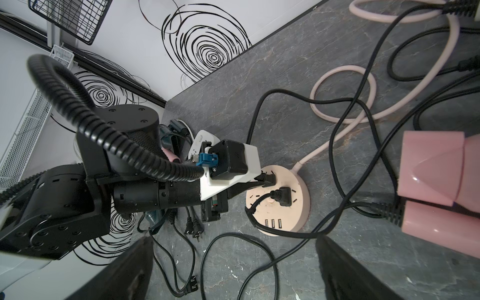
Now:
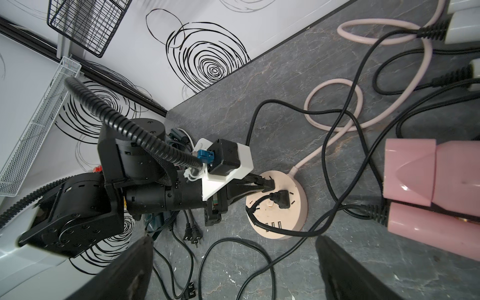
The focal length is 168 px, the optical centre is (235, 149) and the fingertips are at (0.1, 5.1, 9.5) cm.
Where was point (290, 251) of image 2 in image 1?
[294, 249]
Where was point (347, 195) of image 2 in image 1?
[355, 191]
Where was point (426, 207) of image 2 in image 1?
[448, 207]
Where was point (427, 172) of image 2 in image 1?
[452, 170]
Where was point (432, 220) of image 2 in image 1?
[454, 221]
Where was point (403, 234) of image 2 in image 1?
[419, 236]
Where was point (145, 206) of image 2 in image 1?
[136, 204]
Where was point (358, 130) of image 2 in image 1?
[370, 120]
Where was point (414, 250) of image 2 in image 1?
[430, 252]
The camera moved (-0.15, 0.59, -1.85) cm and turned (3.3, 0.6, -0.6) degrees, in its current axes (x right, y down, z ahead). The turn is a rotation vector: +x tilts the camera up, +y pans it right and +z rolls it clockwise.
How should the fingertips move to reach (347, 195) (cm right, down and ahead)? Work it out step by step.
Match in image 1: (355, 191)
Lens distortion: small
Without the rotation = (355, 191) rotated by (-3.3, -0.6, 0.6) degrees = (354, 202)
Parallax in x = 354 − 347 = 7 px, too small to triangulate
Depth by eye ≈ 24.2 cm
Right of the camera ≈ 16.2 cm
Down from the camera ≈ 6.2 cm
From the fingertips = (right, down, depth) − fingertips = (16.2, 6.2, 24.2) − (0.1, 5.1, 9.5) = (16.1, 1.1, 14.7) cm
If I closed now, would that point be between the fingertips? no
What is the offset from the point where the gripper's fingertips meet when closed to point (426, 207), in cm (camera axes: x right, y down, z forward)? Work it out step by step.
Match in image 1: (448, 207)
Lens distortion: small
Without the rotation = (448, 207) rotated by (-3.3, -0.6, 0.6) degrees = (447, 219)
Parallax in x = 447 − 426 = 21 px
Pixels from centre = 447 − 235 = 212 px
Depth = (focal length × move right − pixels from centre × move ahead) ÷ parallax = (168 × (-0.15) − 212 × (-1.85)) ÷ 21 = (-25.2 − (-392.2)) ÷ 21 = 367 ÷ 21 = 17.5 cm
Right of the camera ≈ 20.1 cm
Down from the camera ≈ 5.7 cm
From the fingertips = (right, down, depth) − fingertips = (20.1, 5.7, 17.5) − (0.1, 5.1, 9.5) = (20.0, 0.6, 8.0) cm
If I closed now, would that point be between the fingertips? no
